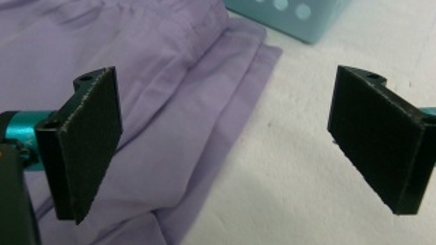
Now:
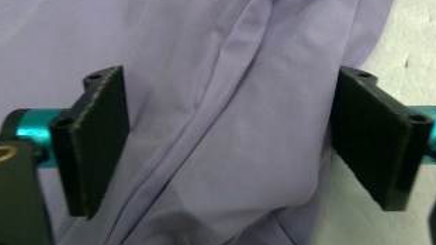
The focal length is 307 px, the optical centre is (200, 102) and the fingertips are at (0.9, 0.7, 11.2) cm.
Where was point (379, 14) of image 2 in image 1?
[255, 89]
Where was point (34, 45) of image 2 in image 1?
out of view
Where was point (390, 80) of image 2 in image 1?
[256, 134]
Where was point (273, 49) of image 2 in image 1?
[175, 101]
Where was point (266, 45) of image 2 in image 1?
[175, 98]
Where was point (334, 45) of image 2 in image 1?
[216, 106]
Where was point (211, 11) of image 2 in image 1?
[137, 66]
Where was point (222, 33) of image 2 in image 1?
[143, 82]
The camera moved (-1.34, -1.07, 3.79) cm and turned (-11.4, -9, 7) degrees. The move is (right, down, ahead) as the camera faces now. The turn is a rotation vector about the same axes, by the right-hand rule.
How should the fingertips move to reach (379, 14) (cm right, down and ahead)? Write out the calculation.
In image 1: (255, 89)
Lens distortion: small
With the camera's turn undone = (255, 89) rotated by (11.4, 9, -7) degrees = (303, 14)
Disparity in x = 303 - 379 = -76 px
Pixels from centre = 303 - 200 = 103 px
Depth = (focal length * move right - pixels from centre * move ahead) / disparity = (307 * (-1.34) - 103 * 3.79) / (-76) = (-411.38 - 390.37) / (-76) = -801.75 / (-76) = 10.5 cm
Right of the camera = (x - centre x) * depth / focal length = (379 - 200) * 10.5 / 307 = 6.1 cm
Down from the camera = (y - centre y) * depth / focal length = (14 - 102) * 10.5 / 307 = -3.0 cm
From the fingertips = (right, down, depth) - fingertips = (6.1, -3.0, 10.5) - (0.9, 0.7, 11.2) = (5.2, -3.7, -0.7) cm
Is that point where the fingertips would close? no
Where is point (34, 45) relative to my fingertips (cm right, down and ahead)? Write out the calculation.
In image 1: out of view, so can't triangulate
Depth: about 11.8 cm
Right of the camera = (x - centre x) * depth / focal length = (34 - 200) * 11.8 / 307 = -6.4 cm
Down from the camera = (y - centre y) * depth / focal length = (45 - 102) * 11.8 / 307 = -2.2 cm
From the fingertips = (right, down, depth) - fingertips = (-6.4, -2.2, 11.8) - (0.9, 0.7, 11.2) = (-7.3, -2.9, 0.6) cm
Is that point where the fingertips would close? no
